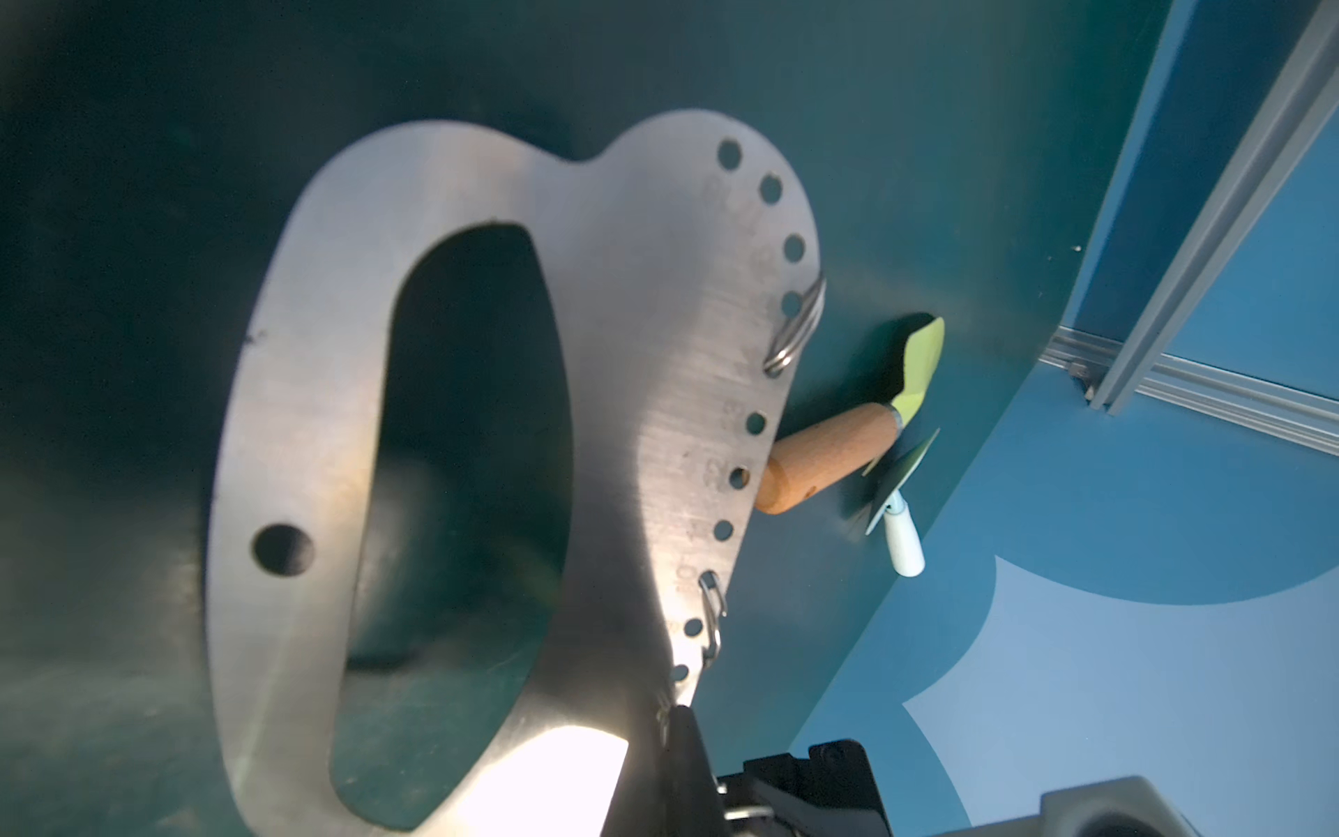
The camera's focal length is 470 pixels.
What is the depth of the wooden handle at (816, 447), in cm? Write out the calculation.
True size ≈ 2.2 cm
Endpoints: (806, 428), (836, 481)
Apparent size = √((836 − 806)² + (481 − 428)²) = 61 px
Distance = focal length × true size ÷ apparent size = 470 × 2.2 ÷ 61 = 17.0 cm
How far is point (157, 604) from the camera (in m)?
0.068
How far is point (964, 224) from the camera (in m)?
0.212
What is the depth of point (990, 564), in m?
0.574
